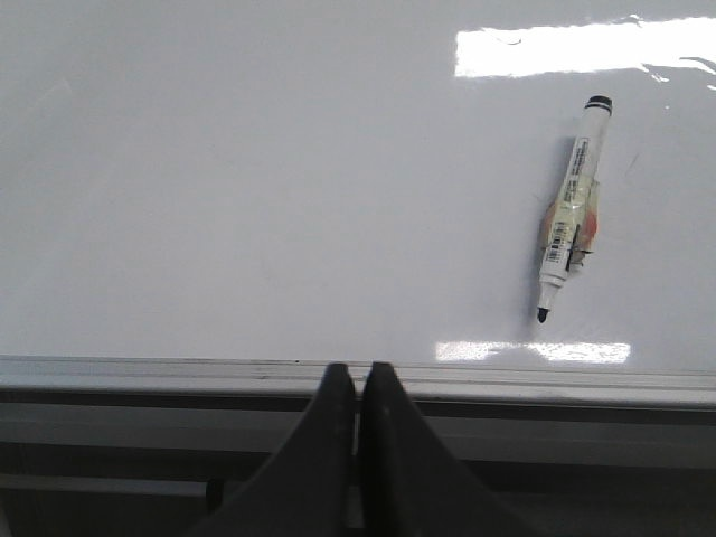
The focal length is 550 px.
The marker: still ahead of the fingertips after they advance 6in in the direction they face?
Yep
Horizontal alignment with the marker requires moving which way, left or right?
Easy: right.
